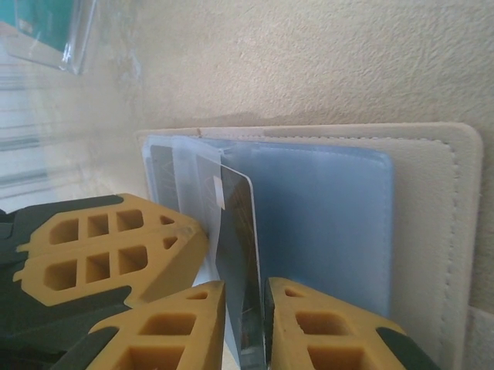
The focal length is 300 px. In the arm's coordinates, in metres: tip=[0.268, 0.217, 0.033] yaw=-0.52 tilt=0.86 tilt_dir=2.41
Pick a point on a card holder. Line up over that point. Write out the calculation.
Card holder: pixel (332, 232)
Where the gripper would land: (253, 289)
Error right in the picture ~ 0.015 m
Error up in the picture ~ 0.020 m
Picture right, in the arm's axes = (cos(yaw), sin(yaw)) = (cos(-0.52), sin(-0.52)) = (0.868, -0.497)
Picture up, in the arm's axes = (-sin(yaw), cos(yaw)) = (0.497, 0.868)
Move = error right * picture right + error up * picture up = 0.015 * (0.868, -0.497) + 0.020 * (0.497, 0.868) = (0.023, 0.010) m
Goal = tip + move = (0.268, 0.217) + (0.023, 0.010) = (0.291, 0.227) m
Length of the move = sqrt(0.023**2 + 0.010**2) = 0.025 m
Lined up to begin with (within 0.02 m)? 0.025 >= 0.02, so no
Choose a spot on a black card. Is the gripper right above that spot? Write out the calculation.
Black card: pixel (238, 247)
Where the gripper would land: (253, 289)
Error right in the picture ~ -0.010 m
Error up in the picture ~ 0.011 m
Picture right, in the arm's axes = (cos(yaw), sin(yaw)) = (cos(-0.52), sin(-0.52)) = (0.868, -0.497)
Picture up, in the arm's axes = (-sin(yaw), cos(yaw)) = (0.497, 0.868)
Move = error right * picture right + error up * picture up = -0.010 * (0.868, -0.497) + 0.011 * (0.497, 0.868) = (-0.003, 0.015) m
Goal = tip + move = (0.268, 0.217) + (-0.003, 0.015) = (0.265, 0.232) m
Length of the move = sqrt((-0.003)**2 + 0.015**2) = 0.015 m
Lined up (within 0.02 m)? 0.015 < 0.02, so yes
